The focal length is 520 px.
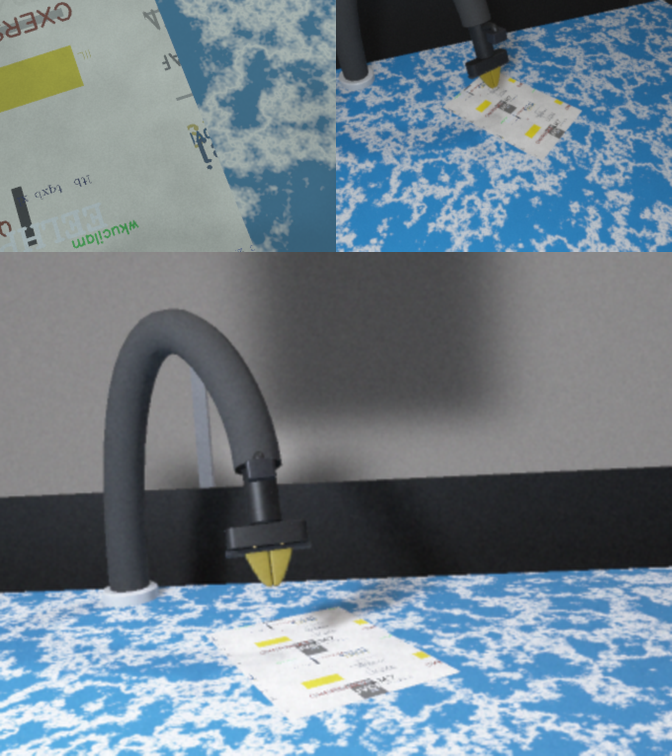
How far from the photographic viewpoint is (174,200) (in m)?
0.22

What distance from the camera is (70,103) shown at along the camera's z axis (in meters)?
0.23

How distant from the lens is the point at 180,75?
23.9 cm

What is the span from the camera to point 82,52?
239 millimetres

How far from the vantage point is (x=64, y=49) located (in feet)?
0.79
